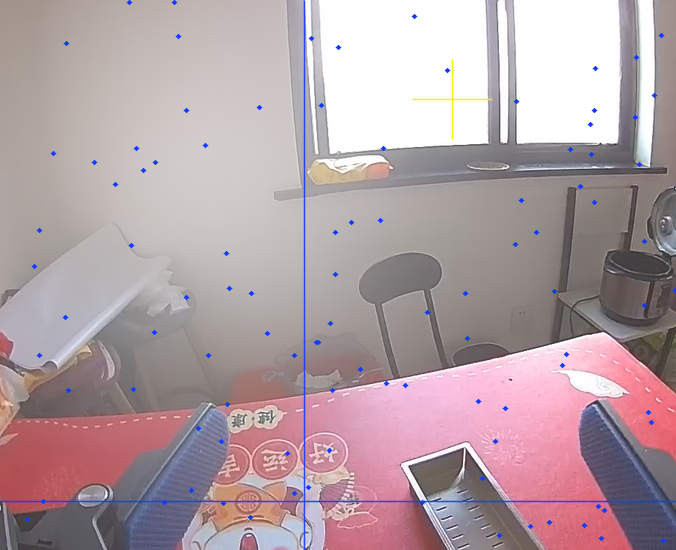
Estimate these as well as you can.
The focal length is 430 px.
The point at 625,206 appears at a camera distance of 144cm.
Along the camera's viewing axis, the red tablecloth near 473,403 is 65cm out.
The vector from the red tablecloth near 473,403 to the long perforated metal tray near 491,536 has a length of 26cm.
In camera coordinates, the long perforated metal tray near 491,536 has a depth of 42cm.
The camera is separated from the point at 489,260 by 146cm.
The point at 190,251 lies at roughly 132cm from the camera.
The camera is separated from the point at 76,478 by 55cm.
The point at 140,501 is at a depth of 8cm.
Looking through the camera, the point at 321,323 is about 146cm away.
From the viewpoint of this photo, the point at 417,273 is 117cm away.
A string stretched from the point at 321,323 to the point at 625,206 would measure 127cm.
